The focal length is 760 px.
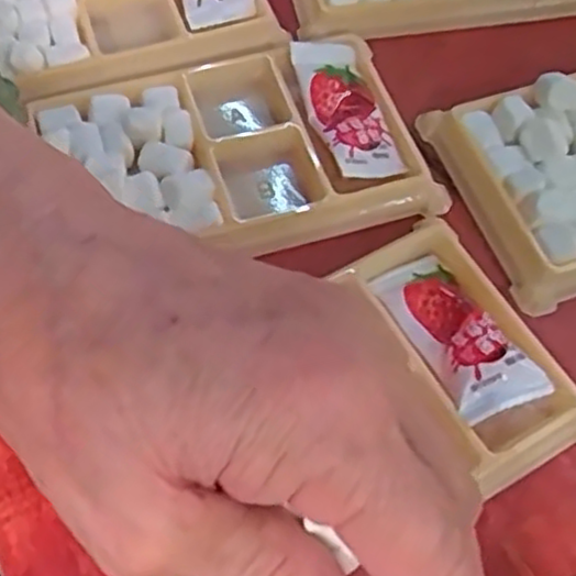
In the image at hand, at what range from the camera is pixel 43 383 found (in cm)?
13.6

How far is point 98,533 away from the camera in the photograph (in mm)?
142

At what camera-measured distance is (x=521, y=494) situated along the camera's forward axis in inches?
9.05

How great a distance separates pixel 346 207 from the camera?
0.836 feet

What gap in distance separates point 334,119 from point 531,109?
2.74 inches

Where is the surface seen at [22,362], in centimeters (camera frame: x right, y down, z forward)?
(-4.9, 1.4, 13.8)

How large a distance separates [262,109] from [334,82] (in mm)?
27

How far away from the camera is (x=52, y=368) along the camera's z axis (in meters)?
0.14

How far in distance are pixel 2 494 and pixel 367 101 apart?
0.17m

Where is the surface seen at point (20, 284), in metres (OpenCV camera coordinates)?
(-0.051, -0.001, 0.140)

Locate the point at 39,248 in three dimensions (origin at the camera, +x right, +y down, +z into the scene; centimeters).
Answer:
(-4.9, -0.8, 14.3)

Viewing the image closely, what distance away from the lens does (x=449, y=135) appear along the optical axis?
0.28 meters

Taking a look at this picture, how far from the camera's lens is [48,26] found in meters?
0.27

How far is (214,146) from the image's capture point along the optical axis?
10.18 inches

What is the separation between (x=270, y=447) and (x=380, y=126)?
6.29 inches

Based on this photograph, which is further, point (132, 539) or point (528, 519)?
point (528, 519)

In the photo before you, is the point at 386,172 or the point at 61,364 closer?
the point at 61,364

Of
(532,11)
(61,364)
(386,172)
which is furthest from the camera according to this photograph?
(532,11)

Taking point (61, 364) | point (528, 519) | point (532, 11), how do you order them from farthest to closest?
point (532, 11) → point (528, 519) → point (61, 364)

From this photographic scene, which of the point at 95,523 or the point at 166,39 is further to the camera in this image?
the point at 166,39

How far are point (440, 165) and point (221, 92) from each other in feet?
0.27

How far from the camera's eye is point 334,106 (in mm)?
266

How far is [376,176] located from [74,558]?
0.492 ft
